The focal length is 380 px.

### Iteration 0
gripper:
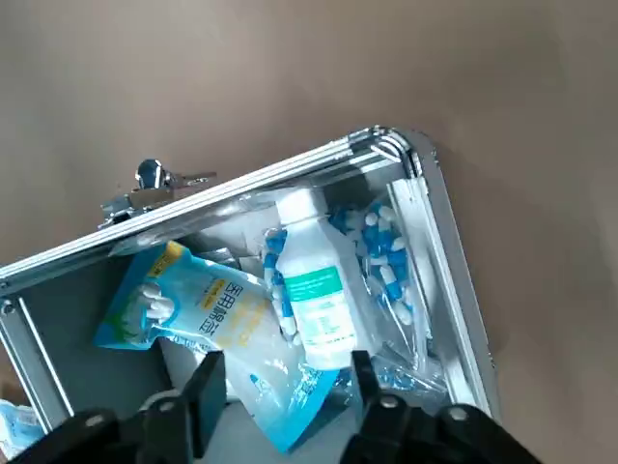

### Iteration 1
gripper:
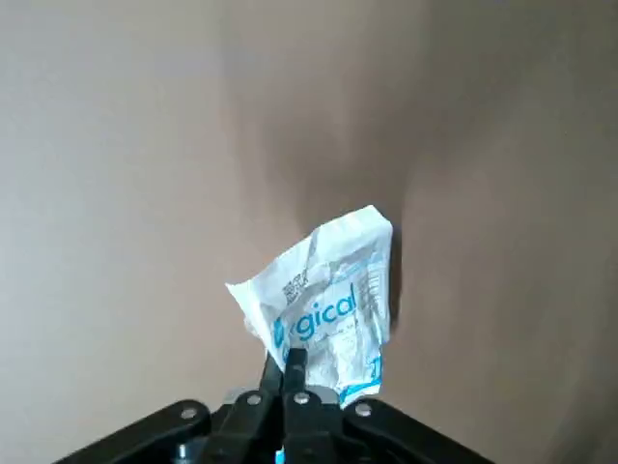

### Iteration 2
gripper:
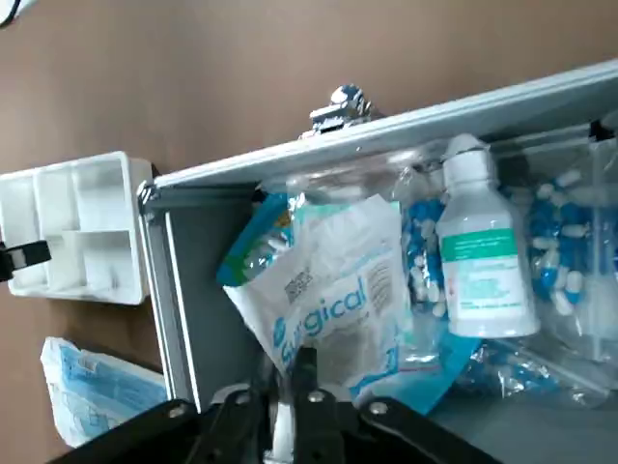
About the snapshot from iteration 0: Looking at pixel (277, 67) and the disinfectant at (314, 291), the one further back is pixel (277, 67).
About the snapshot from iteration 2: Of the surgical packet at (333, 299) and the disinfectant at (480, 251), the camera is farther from the disinfectant.
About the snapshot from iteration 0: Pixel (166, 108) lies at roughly 28.2 cm from the camera.
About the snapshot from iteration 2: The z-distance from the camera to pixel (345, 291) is 15.6 cm.
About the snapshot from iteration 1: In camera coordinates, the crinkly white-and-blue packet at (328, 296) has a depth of 15.5 cm.
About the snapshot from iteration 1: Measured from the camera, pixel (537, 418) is 35.2 cm away.
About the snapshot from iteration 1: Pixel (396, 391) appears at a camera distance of 26.7 cm.
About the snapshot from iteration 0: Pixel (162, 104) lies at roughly 28.3 cm from the camera.
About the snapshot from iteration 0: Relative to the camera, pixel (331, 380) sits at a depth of 22.5 cm.
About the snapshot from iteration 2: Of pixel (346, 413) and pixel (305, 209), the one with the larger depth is pixel (305, 209).
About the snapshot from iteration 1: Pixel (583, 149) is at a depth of 23.4 cm.
